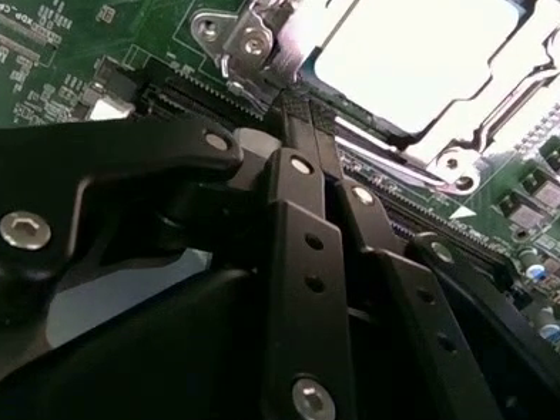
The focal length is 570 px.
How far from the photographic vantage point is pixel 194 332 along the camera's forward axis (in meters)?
0.075

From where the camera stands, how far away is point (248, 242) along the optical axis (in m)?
0.103

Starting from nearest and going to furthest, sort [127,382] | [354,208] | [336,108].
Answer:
[127,382] → [354,208] → [336,108]

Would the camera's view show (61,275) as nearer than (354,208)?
Yes

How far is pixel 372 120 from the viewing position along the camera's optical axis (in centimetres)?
16.3

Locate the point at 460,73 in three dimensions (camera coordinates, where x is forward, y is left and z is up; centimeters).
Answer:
(15.3, -4.9, 3.7)

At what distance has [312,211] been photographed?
0.105m

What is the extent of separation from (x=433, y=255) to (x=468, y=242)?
8.3 centimetres

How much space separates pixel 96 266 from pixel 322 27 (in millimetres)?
86

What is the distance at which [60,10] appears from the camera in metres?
0.147

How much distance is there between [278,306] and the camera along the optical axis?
75mm

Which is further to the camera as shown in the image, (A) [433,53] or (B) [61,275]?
(A) [433,53]

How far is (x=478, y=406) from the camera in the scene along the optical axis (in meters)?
0.076

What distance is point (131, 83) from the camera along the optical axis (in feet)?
0.469

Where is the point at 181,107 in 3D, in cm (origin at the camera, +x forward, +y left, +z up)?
(15.6, 2.8, 2.9)

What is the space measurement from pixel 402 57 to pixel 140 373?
0.113m

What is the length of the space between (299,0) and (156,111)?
1.94 inches

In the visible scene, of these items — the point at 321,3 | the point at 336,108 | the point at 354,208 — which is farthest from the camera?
the point at 336,108

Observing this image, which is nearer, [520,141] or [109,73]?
[109,73]

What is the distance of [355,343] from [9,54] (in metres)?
0.128

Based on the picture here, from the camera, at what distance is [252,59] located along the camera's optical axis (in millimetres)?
151

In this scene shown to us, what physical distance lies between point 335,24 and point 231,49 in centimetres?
2.9

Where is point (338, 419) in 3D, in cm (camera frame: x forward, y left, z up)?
(6.5, -0.6, -2.3)
